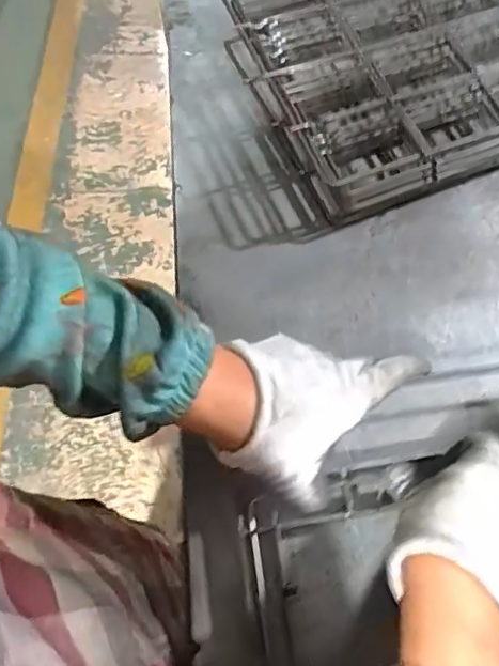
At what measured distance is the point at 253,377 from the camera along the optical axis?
32.5 cm

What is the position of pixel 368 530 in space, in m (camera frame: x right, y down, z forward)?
(0.076, 0.125, 0.388)

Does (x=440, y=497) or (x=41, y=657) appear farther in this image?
(x=440, y=497)

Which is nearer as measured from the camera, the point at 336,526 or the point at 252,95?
the point at 336,526

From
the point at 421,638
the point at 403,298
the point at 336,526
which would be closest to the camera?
the point at 421,638

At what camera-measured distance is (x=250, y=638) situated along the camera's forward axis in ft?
1.230

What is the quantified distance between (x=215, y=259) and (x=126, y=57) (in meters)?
1.544

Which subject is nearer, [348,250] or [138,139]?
[348,250]

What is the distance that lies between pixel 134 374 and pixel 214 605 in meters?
0.178

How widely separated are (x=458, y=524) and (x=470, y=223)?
26.1 cm

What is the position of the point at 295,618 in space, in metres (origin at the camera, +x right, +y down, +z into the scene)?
(0.029, 0.171, 0.377)

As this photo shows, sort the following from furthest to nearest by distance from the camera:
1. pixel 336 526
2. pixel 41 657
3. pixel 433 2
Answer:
pixel 433 2 > pixel 336 526 > pixel 41 657

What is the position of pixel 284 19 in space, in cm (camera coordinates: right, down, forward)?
(2.9, -26.4, 48.7)

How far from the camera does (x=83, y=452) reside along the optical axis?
1289 millimetres

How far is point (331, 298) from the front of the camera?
44.9cm

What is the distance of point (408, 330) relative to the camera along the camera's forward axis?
1.443ft

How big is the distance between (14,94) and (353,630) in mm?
1758

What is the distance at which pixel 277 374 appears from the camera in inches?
13.15

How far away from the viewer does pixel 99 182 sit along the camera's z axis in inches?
61.80

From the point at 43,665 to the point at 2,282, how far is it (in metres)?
0.153

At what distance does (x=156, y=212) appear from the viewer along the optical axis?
1545mm

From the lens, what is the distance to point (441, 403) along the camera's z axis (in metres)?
0.421

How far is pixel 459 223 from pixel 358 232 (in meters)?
0.085
